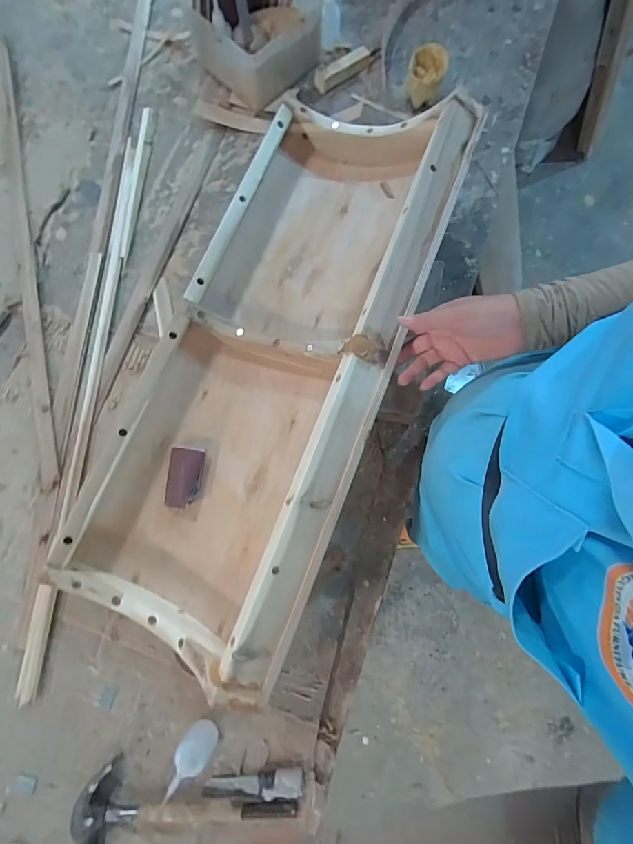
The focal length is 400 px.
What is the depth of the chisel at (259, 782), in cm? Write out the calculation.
Edge pixels: (202, 790), (304, 782)
True size ≈ 11.2 cm
Apparent size = √((304 - 202)² + (790 - 782)²) = 102 px
Depth = focal length × true size / apparent size = 400 × 11.2 / 102 = 43.9 cm
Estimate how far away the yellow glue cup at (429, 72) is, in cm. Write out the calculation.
Edge pixels: (438, 43), (413, 108)
True size ≈ 10.7 cm
Apparent size = √((438 - 413)² + (108 - 43)²) = 70 px
Depth = focal length × true size / apparent size = 400 × 10.7 / 70 = 61.1 cm
